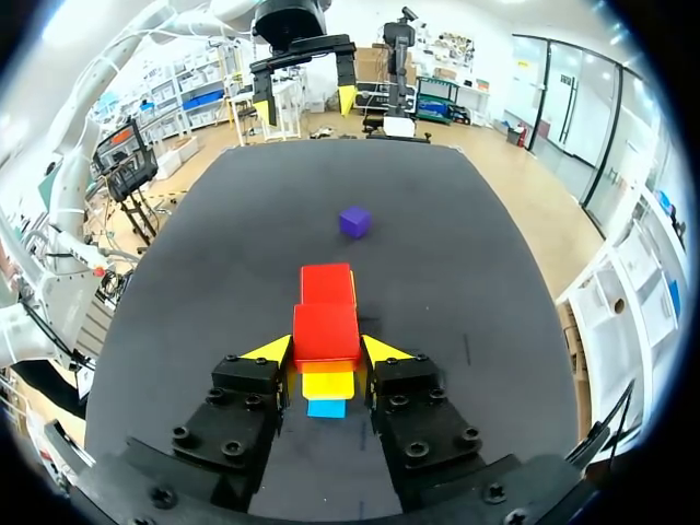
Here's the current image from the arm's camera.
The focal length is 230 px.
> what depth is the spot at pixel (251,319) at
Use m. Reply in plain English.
The spot at pixel (251,319) sits 0.241 m from the camera.
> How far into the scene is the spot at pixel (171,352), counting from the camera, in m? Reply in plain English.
From the lens, the spot at pixel (171,352) is about 0.208 m away.
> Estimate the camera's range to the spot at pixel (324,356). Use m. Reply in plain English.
In this image, the depth of the spot at pixel (324,356) is roughly 0.096 m.
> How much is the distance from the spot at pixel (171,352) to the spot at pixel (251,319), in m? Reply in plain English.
The spot at pixel (251,319) lies at a distance from the spot at pixel (171,352) of about 0.117 m.
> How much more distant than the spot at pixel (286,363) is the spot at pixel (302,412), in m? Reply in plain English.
The distance from the camera to the spot at pixel (302,412) exceeds that to the spot at pixel (286,363) by 0.088 m.
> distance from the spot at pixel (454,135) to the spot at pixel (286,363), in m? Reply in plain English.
A straight line from the spot at pixel (454,135) to the spot at pixel (286,363) would be 3.640 m long.
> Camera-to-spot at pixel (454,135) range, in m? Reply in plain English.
From the lens, the spot at pixel (454,135) is about 2.723 m away.
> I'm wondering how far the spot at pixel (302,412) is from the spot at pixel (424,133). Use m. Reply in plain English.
The straight-line distance between the spot at pixel (424,133) and the spot at pixel (302,412) is 3.100 m.
